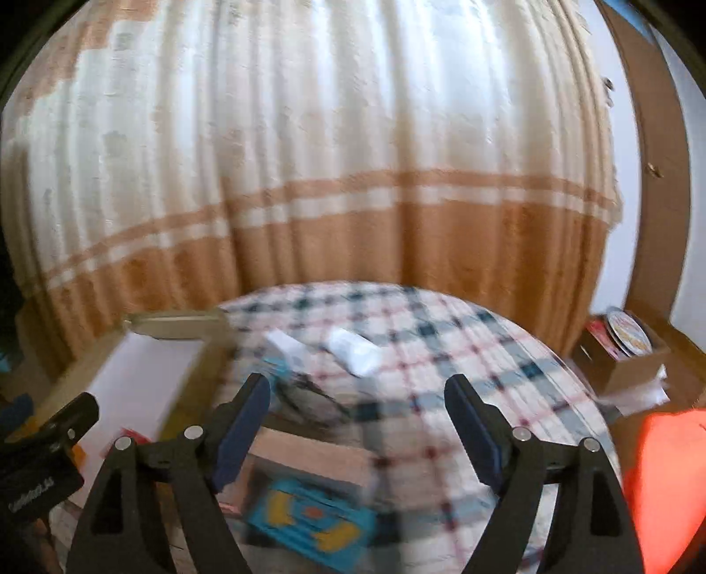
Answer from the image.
I'd like the distance from the camera to the blue toy box @ x=309, y=517.
[A] 7.1 centimeters
[B] 11.4 centimeters
[C] 18.1 centimeters
[D] 4.5 centimeters
Answer: [B]
Find out if the tan box @ x=309, y=455 is farther than 7 centimeters from the camera
[A] Yes
[B] No
Answer: [A]
Please report the distance between the lens and the checked tablecloth @ x=441, y=353.
[A] 27.6 centimeters
[B] 18.2 centimeters
Answer: [A]
Camera distance of the white bottle @ x=355, y=351?
[A] 12.7 centimeters
[B] 25.0 centimeters
[C] 6.5 centimeters
[D] 49.1 centimeters
Answer: [B]
Can you tell how much farther the camera is from the spot at x=466, y=208 than from the spot at x=324, y=192?
[A] 13.9 centimeters
[B] 7.8 centimeters
Answer: [B]
Does the camera see the spot at x=521, y=399 at a greater distance than the spot at x=248, y=260?
[A] Yes
[B] No
Answer: [B]
